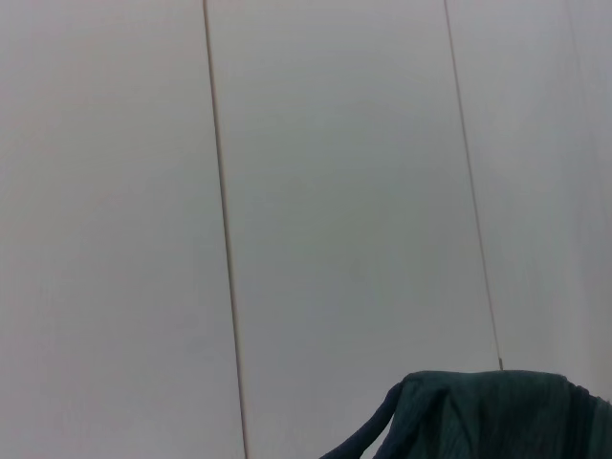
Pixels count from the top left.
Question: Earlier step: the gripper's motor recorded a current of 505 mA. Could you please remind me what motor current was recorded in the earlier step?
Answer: The recorded motor current was 505 mA.

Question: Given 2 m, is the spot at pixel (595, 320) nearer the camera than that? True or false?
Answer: true

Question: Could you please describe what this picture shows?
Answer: The picture shows a pale, smooth surface divided by thin, near-vertical seams, with a dark green, cloth-like item at the lower right.

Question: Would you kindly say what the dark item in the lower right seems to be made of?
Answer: It seems to be made of fabric.

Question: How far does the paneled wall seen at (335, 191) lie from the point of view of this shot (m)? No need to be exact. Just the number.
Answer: 0.60

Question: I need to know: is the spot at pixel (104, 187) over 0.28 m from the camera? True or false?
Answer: true

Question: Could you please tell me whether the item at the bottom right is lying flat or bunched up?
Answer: It looks bunched up and draped, with visible folds.

